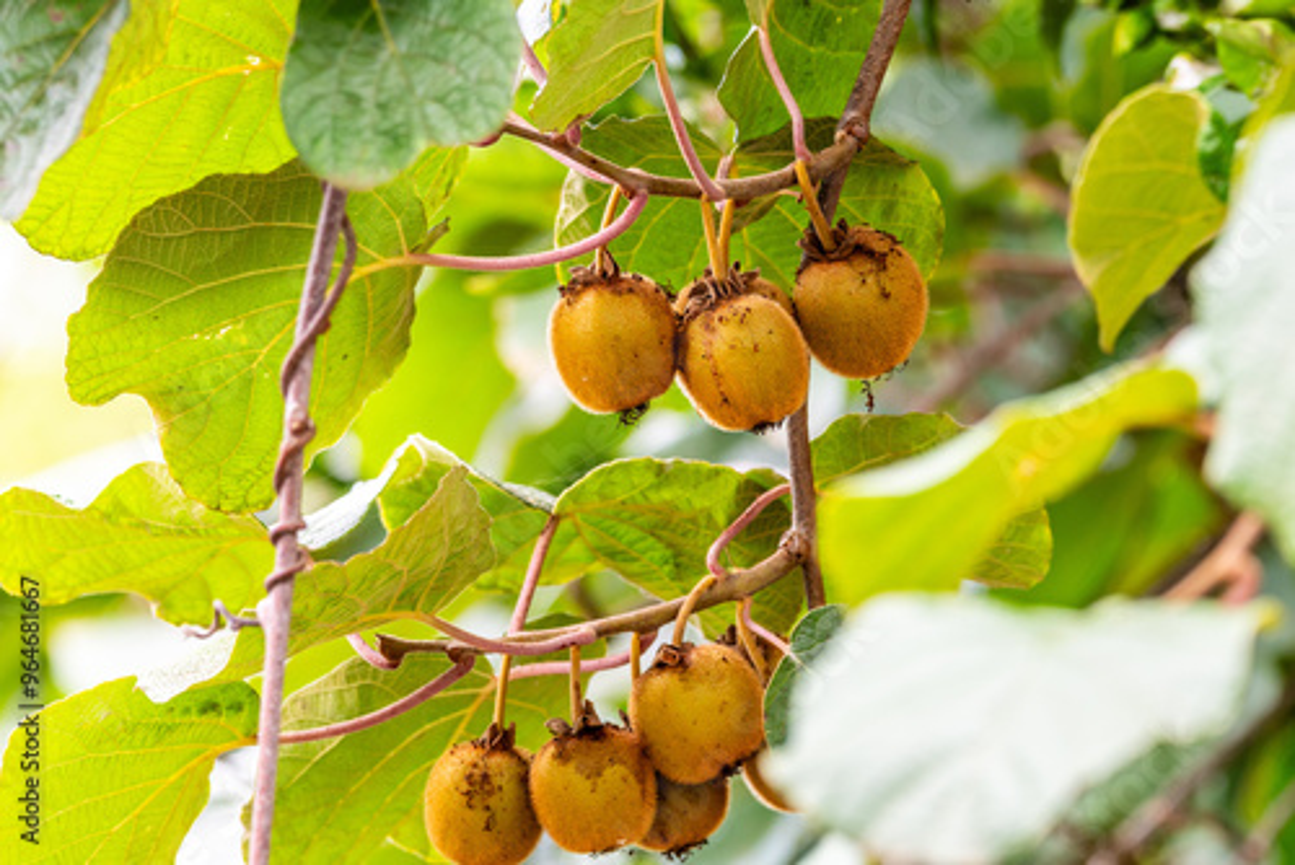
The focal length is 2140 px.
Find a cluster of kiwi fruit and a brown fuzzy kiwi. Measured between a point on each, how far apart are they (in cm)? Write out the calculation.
Cluster of kiwi fruit: pixel (739, 330), depth ≈ 76.9 cm
Brown fuzzy kiwi: pixel (742, 358), depth ≈ 76.8 cm
Offset in the image plane ≈ 1.0 cm
Depth offset = 76.9 − 76.8 = 0.1 cm
Distance = √(offset in the image plane² + depth offset²) = √(1.0² + 0.1²) = 1.0 cm
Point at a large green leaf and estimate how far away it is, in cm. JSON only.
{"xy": [754, 221], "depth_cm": 89.9}
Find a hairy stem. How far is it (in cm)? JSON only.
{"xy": [521, 260], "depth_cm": 79.0}
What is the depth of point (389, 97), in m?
0.686
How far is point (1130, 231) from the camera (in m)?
0.729
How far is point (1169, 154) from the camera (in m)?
0.701
